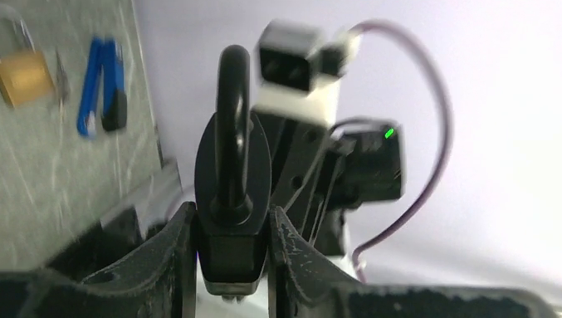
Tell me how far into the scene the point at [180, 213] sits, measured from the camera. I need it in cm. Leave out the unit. 12.2
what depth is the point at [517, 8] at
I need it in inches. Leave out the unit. 22.9
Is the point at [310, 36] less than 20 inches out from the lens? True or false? True.
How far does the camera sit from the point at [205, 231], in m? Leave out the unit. 0.110
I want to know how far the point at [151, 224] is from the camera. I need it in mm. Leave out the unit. 676
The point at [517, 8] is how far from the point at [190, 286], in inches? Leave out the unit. 26.6
